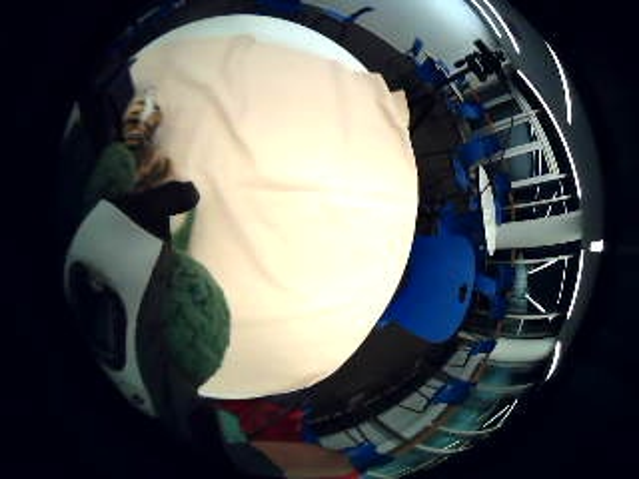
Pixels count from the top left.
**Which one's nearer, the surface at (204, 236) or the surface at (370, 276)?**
surface at (204, 236)

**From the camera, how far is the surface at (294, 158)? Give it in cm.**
23.5

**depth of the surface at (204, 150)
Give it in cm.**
17.1

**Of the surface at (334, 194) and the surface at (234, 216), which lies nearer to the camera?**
surface at (234, 216)

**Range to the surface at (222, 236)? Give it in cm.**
18.9

